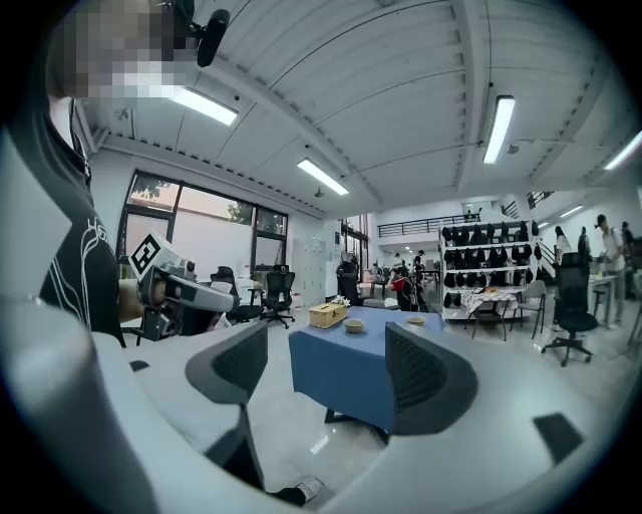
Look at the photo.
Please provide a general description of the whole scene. The photo shows a bright, spacious indoor workspace seen through a wide-angle lens, with dark gripper jaws in the foreground. A cloth-covered table holding a basket and bowls stands near the centre, with office chairs and a white shelving unit behind it. A person in a dark top stands at the left, and other people are visible in the background.
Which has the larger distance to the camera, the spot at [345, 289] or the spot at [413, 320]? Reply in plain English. The spot at [345, 289] is further away.
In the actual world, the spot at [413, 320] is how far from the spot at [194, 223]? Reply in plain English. Close to 3.67 m.
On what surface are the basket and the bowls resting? A table with a blue cloth
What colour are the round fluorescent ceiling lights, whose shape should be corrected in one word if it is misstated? Rectangular
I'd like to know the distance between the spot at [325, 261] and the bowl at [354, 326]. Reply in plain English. roughly 3.64 m
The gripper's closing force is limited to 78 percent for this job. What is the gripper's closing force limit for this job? 78 percent
